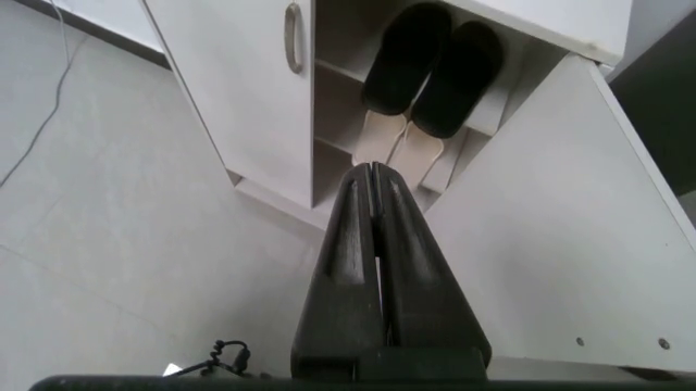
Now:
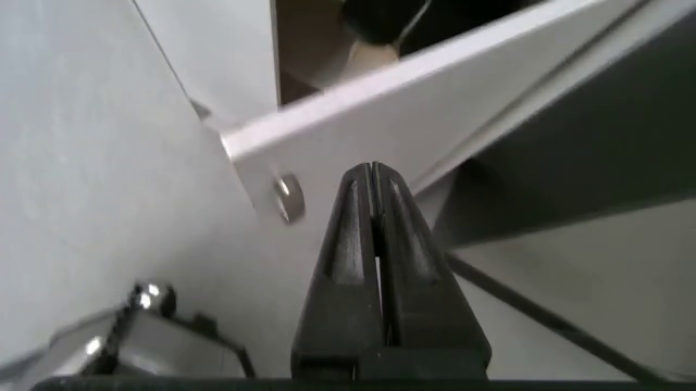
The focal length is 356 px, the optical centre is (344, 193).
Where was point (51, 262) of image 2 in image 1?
[123, 317]
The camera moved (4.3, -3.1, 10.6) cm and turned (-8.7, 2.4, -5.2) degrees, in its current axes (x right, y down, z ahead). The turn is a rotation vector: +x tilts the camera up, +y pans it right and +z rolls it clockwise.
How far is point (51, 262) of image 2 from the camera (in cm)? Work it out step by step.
In image 1: (123, 317)
Lens distortion: small
Corrected for the turn = (123, 317) rotated by (8.7, -2.4, 5.2) degrees = (102, 241)
Parallax in x = 102 - 51 = 51 px
Pixels from centre = 102 - 344 = -242 px
Depth = (focal length * move right - pixels from centre * move ahead) / parallax = (356 * 4.3 - (-242) * 10.6) / 51 = (1530.8 - (-2565.2)) / 51 = 4096 / 51 = 80.3 cm
